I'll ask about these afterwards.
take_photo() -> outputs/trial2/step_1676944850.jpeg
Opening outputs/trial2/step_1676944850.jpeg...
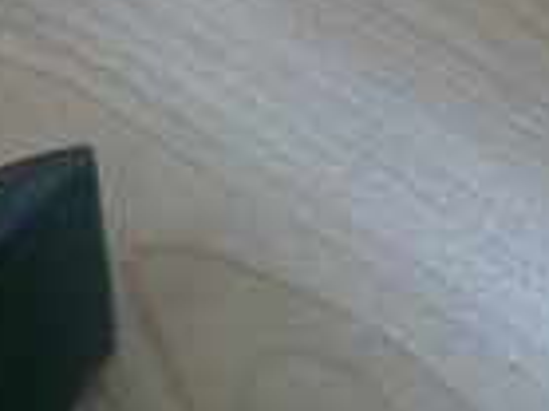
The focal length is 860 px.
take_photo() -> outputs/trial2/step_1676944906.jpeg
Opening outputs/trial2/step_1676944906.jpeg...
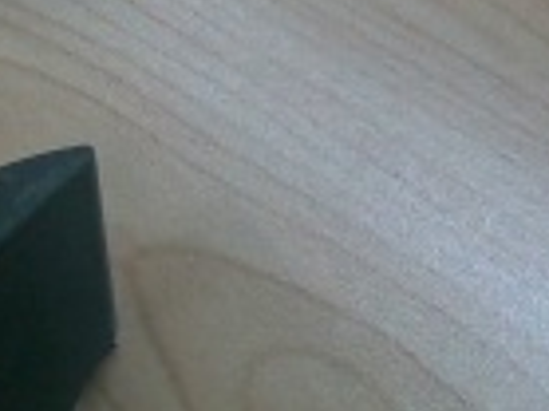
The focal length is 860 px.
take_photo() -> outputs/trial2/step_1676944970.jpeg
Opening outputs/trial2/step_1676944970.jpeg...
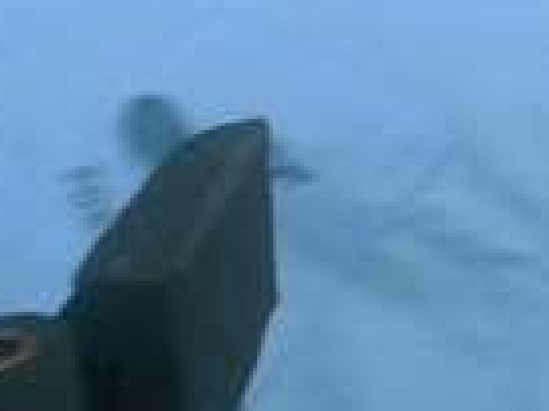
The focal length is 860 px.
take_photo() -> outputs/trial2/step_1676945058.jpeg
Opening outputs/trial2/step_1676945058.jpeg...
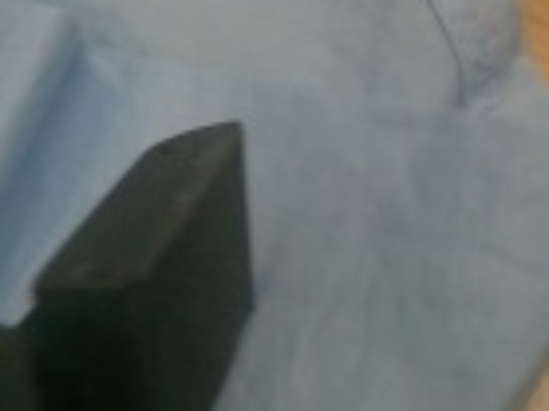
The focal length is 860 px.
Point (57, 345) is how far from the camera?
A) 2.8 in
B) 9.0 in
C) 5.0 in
A) 2.8 in
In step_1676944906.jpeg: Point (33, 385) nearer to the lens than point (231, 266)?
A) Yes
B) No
A) Yes
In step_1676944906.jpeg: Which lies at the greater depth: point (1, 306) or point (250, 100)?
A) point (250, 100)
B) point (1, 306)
A) point (250, 100)
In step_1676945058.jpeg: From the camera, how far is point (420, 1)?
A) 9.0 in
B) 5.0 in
B) 5.0 in
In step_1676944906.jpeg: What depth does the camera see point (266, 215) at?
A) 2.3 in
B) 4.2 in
B) 4.2 in
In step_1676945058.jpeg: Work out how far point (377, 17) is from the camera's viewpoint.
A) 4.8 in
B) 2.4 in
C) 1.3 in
A) 4.8 in
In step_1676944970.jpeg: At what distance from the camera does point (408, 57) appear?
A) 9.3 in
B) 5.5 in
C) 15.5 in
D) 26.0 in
A) 9.3 in
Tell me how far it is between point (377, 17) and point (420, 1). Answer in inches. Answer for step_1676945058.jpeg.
0.4 in.
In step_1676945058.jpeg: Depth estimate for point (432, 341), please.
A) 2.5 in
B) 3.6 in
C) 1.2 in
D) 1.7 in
B) 3.6 in
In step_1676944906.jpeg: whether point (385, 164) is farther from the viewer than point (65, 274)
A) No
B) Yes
B) Yes
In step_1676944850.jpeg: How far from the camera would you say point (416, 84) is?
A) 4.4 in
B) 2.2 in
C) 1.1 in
A) 4.4 in
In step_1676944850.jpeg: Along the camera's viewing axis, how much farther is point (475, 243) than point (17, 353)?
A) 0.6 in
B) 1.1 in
B) 1.1 in
